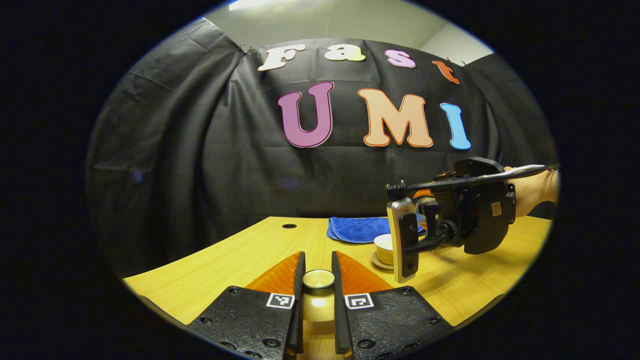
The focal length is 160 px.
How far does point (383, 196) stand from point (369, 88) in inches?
21.89

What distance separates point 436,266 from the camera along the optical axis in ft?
0.643

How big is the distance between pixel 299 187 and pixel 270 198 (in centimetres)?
14.3

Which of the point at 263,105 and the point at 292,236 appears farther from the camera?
the point at 263,105

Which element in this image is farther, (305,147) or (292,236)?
(305,147)

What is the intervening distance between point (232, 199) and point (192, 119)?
0.443 m

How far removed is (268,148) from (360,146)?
39.2cm

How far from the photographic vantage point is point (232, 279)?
7.15 inches

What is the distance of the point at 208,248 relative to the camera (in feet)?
0.908

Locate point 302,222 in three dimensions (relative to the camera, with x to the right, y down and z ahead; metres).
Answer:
(-0.066, 0.174, 0.611)

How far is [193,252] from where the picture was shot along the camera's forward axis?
1.456 feet

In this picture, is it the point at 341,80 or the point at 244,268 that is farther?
the point at 341,80

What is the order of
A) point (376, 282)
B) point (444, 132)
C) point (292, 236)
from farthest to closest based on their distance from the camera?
point (444, 132) → point (292, 236) → point (376, 282)

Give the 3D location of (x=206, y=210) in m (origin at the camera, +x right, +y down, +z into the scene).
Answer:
(-0.469, 0.129, 0.540)

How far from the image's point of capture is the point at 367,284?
8.7cm

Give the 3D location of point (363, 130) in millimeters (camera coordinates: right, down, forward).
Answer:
(184, -251, 613)

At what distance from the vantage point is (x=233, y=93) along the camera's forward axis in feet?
1.980

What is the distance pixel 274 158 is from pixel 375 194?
18.17 inches

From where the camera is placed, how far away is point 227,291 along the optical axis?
0.201ft

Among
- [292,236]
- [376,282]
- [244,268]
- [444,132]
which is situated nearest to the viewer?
[376,282]

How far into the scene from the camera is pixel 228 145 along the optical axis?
1.956 feet

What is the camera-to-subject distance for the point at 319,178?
654mm

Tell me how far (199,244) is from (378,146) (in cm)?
88.5
